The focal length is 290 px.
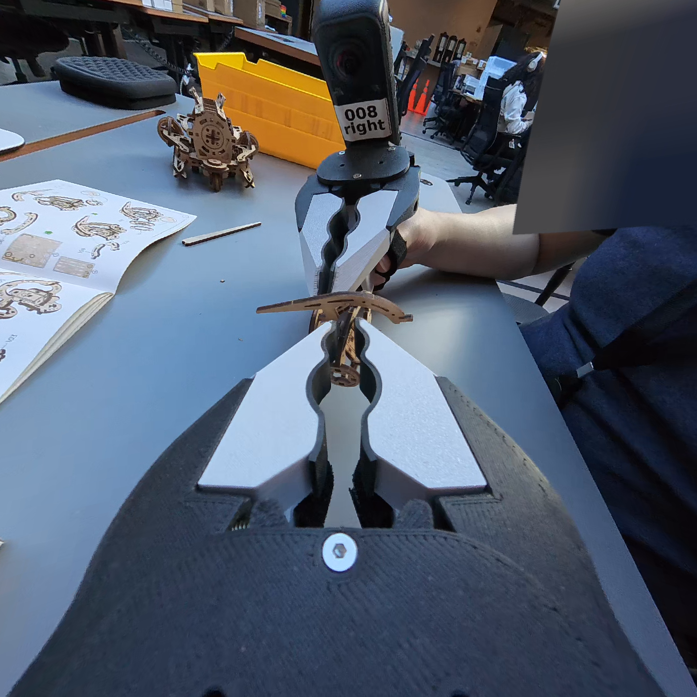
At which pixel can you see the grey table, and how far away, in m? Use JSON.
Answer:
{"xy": [188, 358], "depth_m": 0.201}

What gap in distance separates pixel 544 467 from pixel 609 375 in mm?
100

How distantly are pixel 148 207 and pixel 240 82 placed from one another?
29.1 centimetres

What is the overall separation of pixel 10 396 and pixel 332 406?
0.587 feet

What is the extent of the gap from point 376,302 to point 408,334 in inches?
5.62

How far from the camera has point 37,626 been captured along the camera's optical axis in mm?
109

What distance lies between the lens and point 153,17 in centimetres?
230.1

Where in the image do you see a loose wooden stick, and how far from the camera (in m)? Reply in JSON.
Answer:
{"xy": [220, 233], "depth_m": 0.310}

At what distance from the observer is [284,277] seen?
292 mm

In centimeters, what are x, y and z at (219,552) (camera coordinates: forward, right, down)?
(5.0, -2.2, 3.5)

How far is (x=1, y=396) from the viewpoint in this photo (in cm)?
15.5

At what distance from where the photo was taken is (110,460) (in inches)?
5.91

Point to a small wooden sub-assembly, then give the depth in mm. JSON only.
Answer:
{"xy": [345, 371], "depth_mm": 150}

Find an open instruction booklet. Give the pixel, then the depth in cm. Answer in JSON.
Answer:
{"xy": [75, 241], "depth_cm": 23.1}

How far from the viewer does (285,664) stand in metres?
0.039

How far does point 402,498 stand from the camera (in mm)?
68

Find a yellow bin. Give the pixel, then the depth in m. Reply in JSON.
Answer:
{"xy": [271, 105], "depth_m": 0.464}

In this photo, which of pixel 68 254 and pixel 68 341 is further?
pixel 68 254

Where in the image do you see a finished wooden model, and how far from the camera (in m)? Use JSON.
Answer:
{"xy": [209, 147], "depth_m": 0.355}

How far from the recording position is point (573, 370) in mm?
265

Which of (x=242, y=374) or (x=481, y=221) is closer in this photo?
(x=242, y=374)

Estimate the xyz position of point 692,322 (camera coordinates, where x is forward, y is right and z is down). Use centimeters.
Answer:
(19.6, 23.0, -1.8)

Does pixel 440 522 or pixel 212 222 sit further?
pixel 212 222
